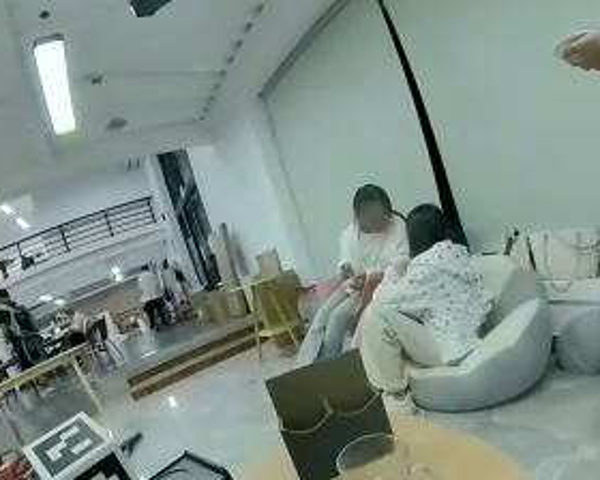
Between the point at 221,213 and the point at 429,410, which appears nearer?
the point at 429,410

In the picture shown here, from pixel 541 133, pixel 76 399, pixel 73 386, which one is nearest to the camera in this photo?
pixel 541 133

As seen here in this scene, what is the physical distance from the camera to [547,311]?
109.8cm

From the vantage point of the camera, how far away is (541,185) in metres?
1.51

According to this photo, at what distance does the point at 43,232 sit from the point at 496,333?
6938 mm

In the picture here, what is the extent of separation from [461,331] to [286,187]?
259.2 cm

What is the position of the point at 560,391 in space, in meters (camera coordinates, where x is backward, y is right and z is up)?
(-0.978, 1.070, -0.531)

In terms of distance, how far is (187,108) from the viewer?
12.806 ft

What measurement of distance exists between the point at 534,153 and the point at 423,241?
0.82m

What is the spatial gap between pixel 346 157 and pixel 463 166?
1.05 meters

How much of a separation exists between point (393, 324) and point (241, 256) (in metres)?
3.53

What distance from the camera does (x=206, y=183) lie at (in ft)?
16.23

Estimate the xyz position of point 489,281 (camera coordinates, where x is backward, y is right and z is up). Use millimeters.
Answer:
(-1402, 893, -149)

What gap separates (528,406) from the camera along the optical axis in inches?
38.06

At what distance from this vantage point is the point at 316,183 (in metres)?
3.14

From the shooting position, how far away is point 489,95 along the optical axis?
1672 millimetres

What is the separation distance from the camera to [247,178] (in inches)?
151.23

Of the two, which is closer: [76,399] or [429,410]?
[429,410]

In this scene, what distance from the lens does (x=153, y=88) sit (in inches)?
128.80

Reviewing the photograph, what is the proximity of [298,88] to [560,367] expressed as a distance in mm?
2944

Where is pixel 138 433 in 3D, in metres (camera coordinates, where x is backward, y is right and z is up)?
(-1.833, -1.156, -1.221)

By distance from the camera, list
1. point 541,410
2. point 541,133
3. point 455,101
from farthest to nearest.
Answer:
point 455,101 → point 541,133 → point 541,410

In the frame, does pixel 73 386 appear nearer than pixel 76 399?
No
